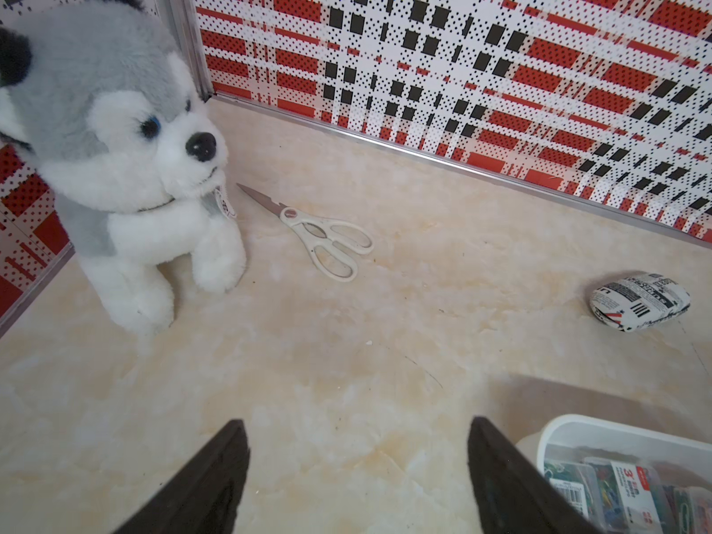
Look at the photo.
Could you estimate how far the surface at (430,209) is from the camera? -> From where the picture was taken, the surface at (430,209) is about 17.6 in away.
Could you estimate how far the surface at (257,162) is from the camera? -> From where the picture was taken, the surface at (257,162) is about 16.9 in away.
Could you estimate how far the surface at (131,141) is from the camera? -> From where the picture was taken, the surface at (131,141) is about 6.8 in away.
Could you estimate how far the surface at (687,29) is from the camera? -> From where the picture was taken, the surface at (687,29) is about 14.5 in away.
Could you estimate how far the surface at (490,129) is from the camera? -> From where the picture was taken, the surface at (490,129) is about 20.2 in away.
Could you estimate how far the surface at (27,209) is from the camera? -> From where the picture was taken, the surface at (27,209) is about 12.2 in away.
